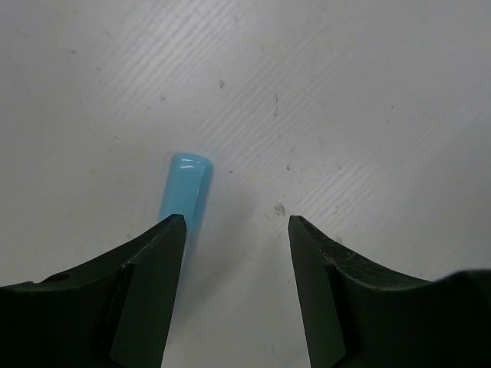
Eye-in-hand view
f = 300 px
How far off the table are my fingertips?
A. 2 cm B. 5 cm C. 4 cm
C
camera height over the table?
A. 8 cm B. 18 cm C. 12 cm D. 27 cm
B
